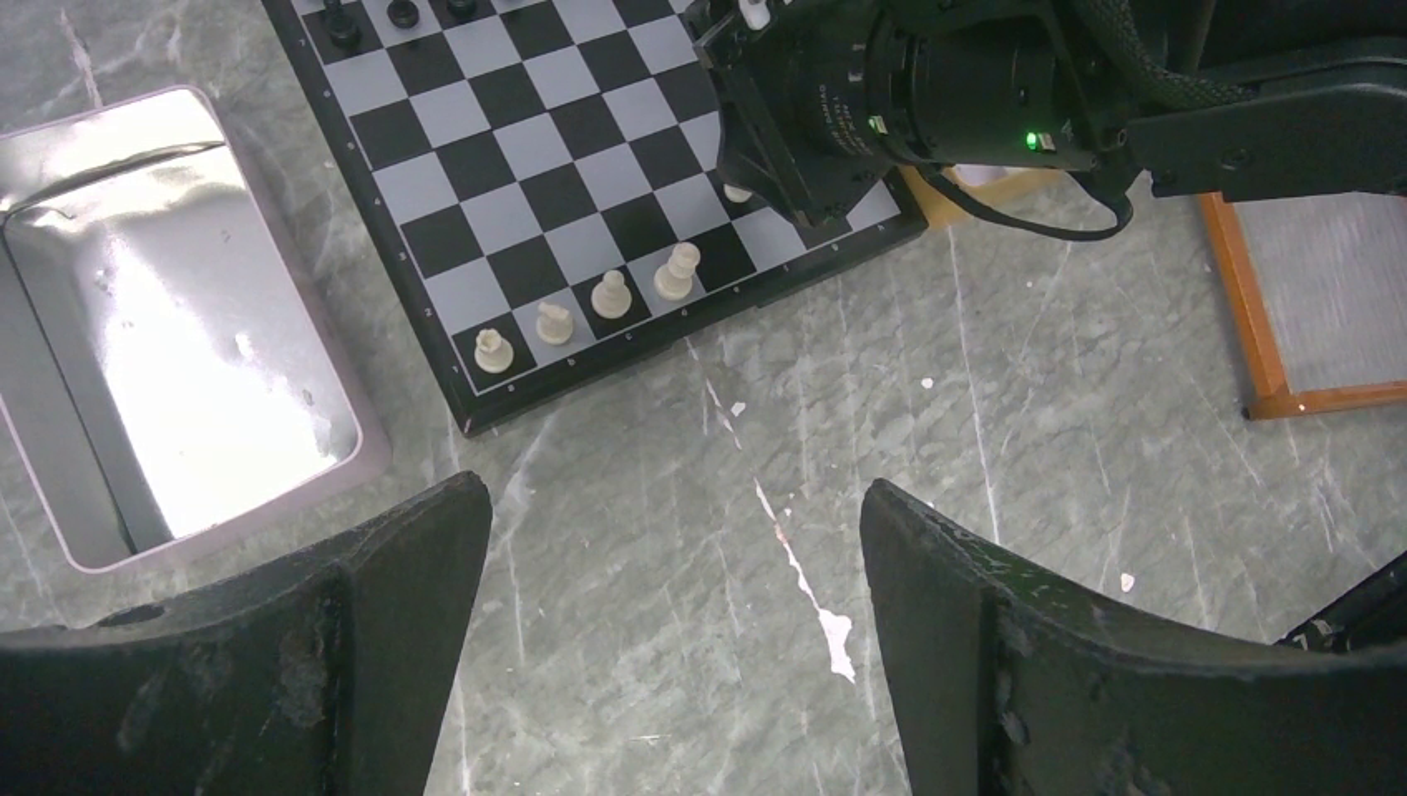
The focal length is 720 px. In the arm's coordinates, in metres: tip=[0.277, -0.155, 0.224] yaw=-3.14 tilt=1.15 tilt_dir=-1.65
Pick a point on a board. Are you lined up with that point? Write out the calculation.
Board: pixel (520, 120)
Spot straight below the gripper: (608, 546)
Offset right in the picture ≈ -0.058 m
Offset up in the picture ≈ 0.220 m
Picture right, in the arm's axes = (cos(yaw), sin(yaw)) = (cos(-3.14), sin(-3.14)) = (-1.000, -0.002)
Picture up, in the arm's axes = (-sin(yaw), cos(yaw)) = (0.002, -1.000)
Move = offset right × picture right + offset up × picture up = -0.058 × (-1.000, -0.002) + 0.220 × (0.002, -1.000) = (0.058, -0.220) m
Target = tip + move = (0.277, -0.155) + (0.058, -0.220) = (0.335, -0.375) m
Distance to move = √(0.058² + (-0.220)²) = 0.228 m
Lined up (within 0.02 m)? 0.228 ≥ 0.02, so no
